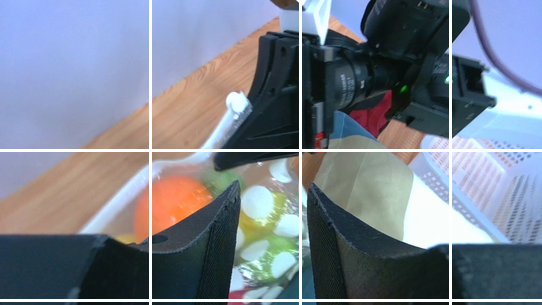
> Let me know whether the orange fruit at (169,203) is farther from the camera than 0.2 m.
yes
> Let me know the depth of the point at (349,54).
0.25 m
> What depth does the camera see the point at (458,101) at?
0.25 m
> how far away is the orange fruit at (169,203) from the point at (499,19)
0.75 m
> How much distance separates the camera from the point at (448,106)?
0.26 m
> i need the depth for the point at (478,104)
0.25 m
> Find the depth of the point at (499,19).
0.58 m
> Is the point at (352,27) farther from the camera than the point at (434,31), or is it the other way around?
the point at (352,27)
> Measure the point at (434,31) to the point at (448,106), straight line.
0.08 m
